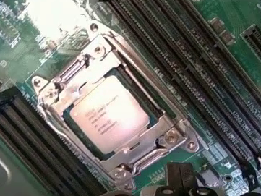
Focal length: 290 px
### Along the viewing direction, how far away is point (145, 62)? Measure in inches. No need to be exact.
About 7 in

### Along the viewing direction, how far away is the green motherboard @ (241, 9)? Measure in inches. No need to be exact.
About 6 in

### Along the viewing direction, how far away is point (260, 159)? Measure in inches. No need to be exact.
About 6 in

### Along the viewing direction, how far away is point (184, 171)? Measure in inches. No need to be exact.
About 5 in

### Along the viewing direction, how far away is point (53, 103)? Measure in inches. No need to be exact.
About 8 in

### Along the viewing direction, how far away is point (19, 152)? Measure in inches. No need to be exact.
About 8 in

